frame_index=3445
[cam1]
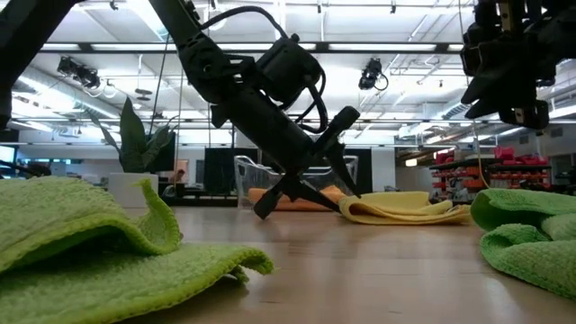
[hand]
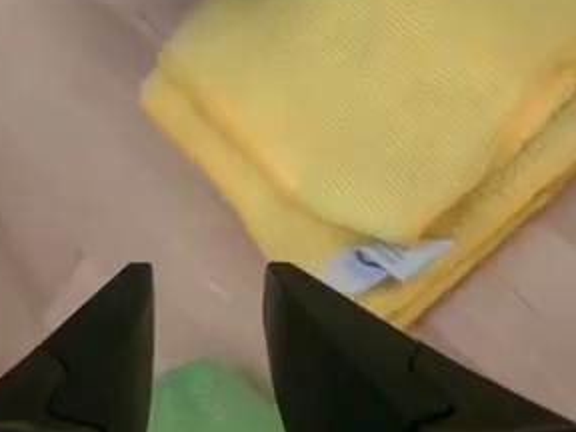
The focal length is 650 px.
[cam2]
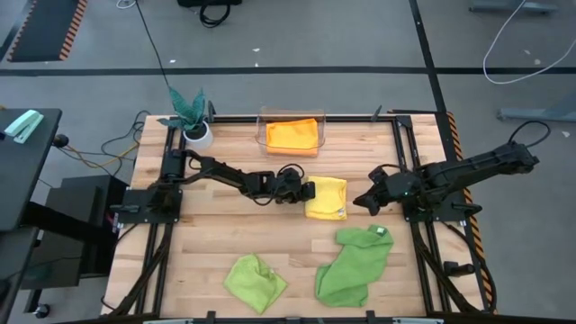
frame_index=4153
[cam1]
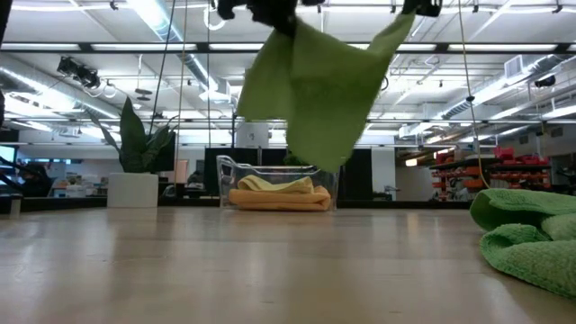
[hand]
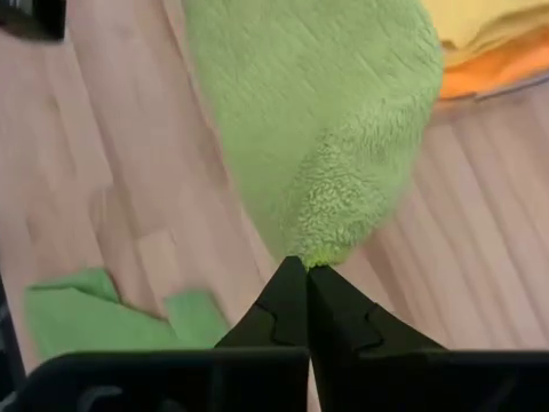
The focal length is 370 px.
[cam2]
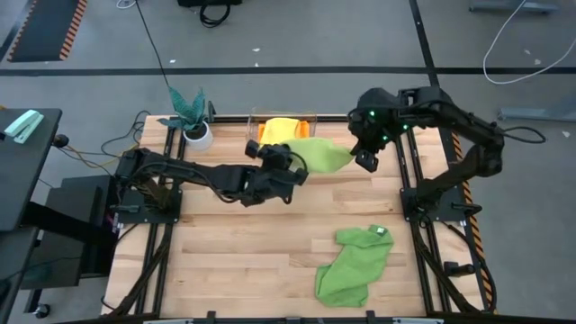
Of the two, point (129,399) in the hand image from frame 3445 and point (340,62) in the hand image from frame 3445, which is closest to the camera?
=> point (129,399) in the hand image from frame 3445
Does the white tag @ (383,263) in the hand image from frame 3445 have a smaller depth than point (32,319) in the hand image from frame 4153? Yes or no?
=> yes
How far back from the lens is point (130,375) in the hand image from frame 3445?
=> 2.9 inches
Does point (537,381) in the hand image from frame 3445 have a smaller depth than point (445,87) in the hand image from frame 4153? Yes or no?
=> yes
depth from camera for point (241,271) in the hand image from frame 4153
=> 16.9 inches
